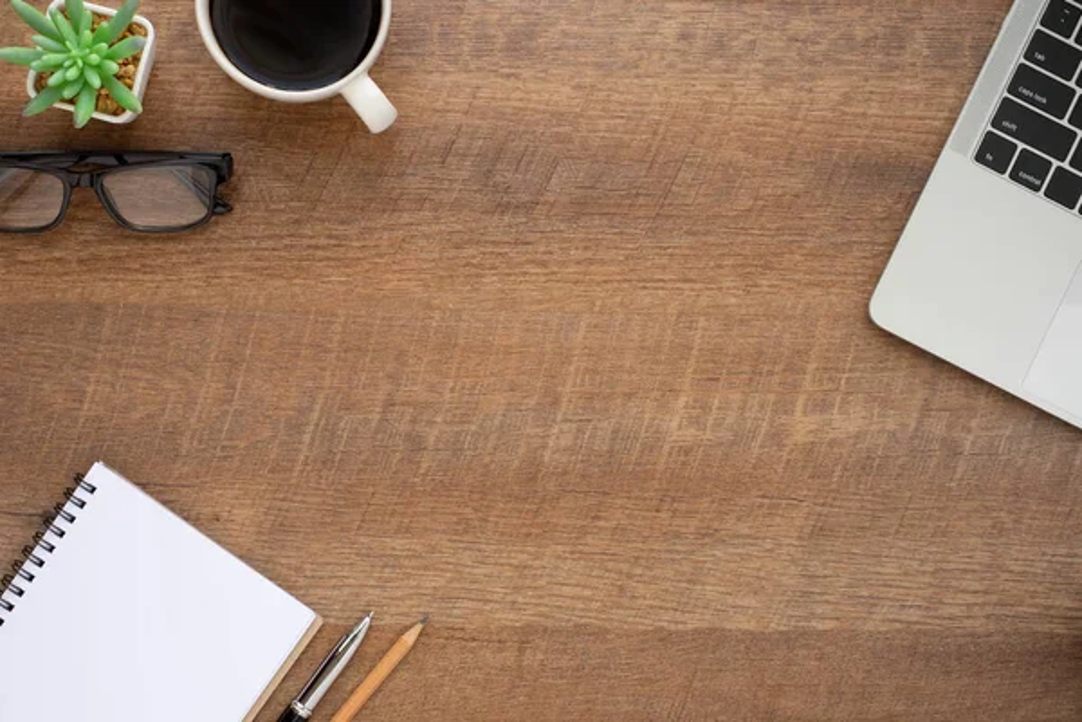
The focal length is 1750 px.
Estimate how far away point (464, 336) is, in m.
0.86
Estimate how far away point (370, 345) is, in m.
0.86
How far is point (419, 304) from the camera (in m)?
0.86
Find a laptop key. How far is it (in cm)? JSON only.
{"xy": [1034, 129], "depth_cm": 84.0}
